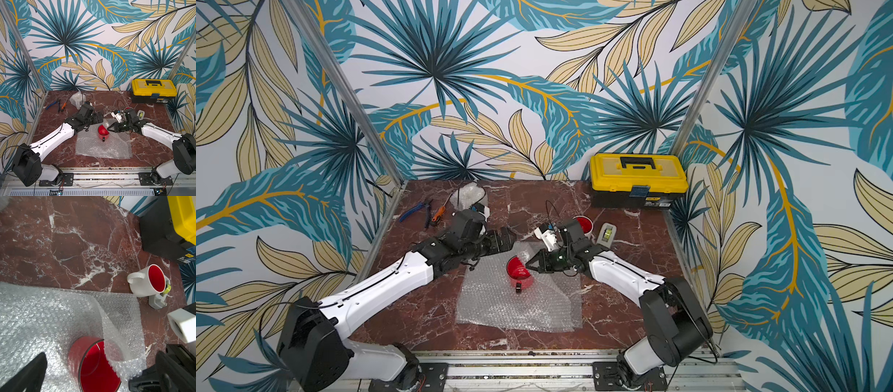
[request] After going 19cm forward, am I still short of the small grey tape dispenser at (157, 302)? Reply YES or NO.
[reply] YES.
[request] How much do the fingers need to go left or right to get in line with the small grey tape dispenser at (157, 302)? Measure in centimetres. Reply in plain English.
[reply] The off-center distance of the small grey tape dispenser at (157, 302) from the gripper centerline is 20.2cm to the right.
